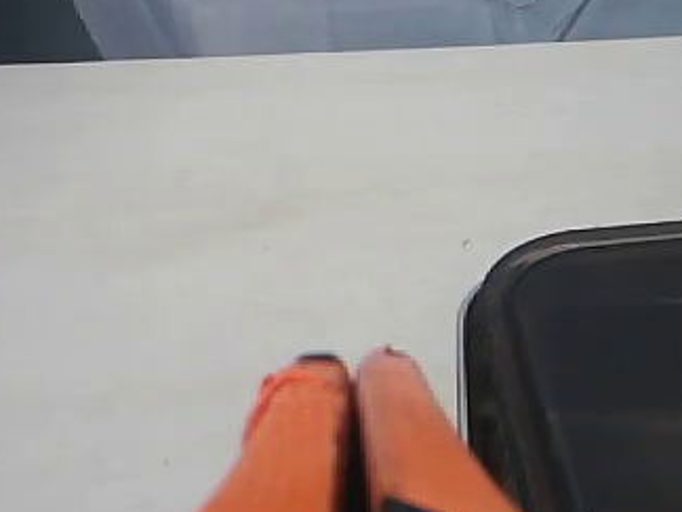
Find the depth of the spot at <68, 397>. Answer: I'd say 42.4 cm.
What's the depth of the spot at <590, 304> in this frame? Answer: The spot at <590, 304> sits about 35.7 cm away.
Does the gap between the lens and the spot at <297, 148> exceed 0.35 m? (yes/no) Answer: yes
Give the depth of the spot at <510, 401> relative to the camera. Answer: That's 31.7 cm.
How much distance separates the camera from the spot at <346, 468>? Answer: The depth is 9.8 cm.
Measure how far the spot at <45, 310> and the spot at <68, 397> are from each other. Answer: About 5.9 cm apart.
